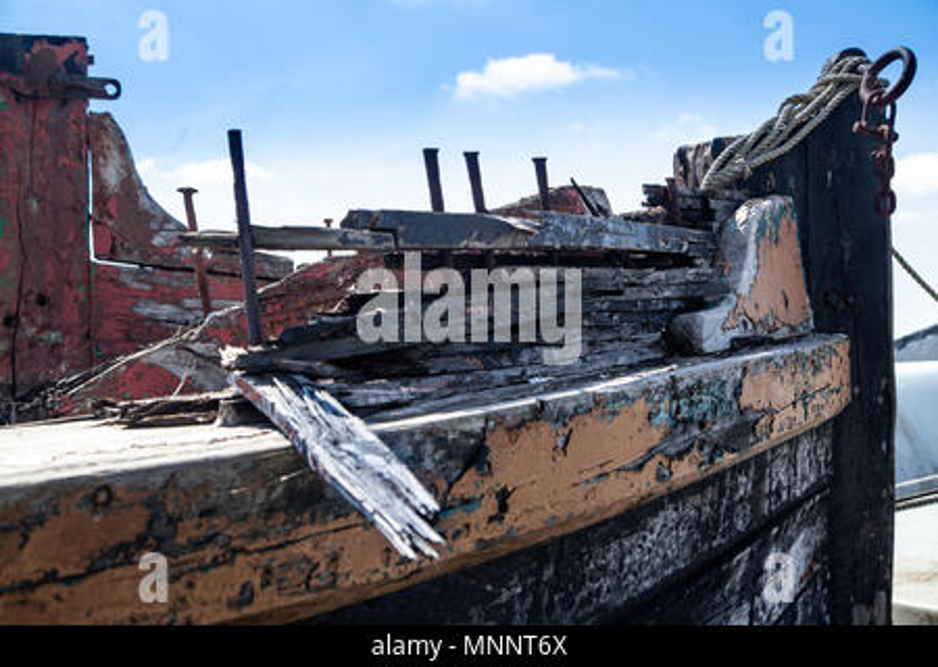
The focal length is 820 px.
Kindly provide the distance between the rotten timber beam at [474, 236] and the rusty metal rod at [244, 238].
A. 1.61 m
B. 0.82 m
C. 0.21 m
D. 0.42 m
D. 0.42 m
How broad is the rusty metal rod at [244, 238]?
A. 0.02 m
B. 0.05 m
A. 0.02 m
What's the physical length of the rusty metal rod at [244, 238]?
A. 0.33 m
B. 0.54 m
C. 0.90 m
A. 0.33 m
